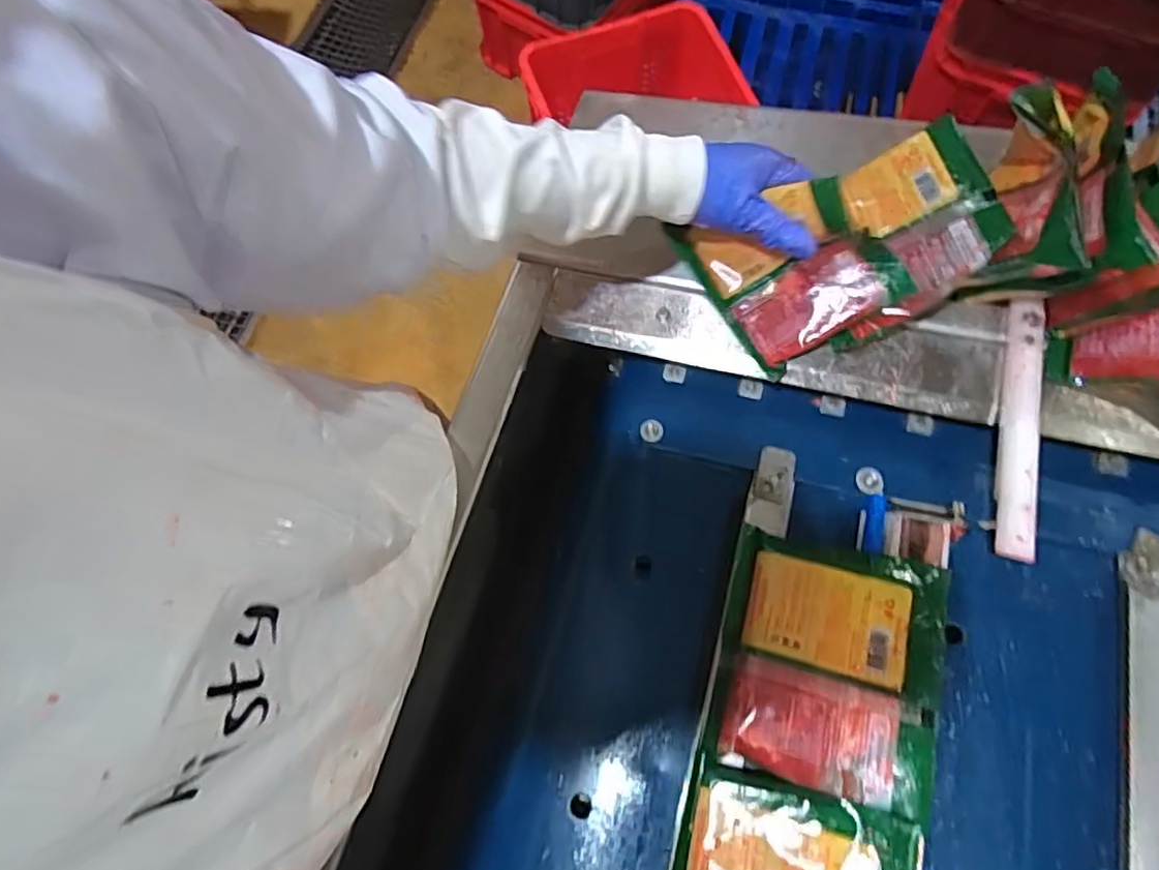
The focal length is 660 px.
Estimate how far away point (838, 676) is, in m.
0.414
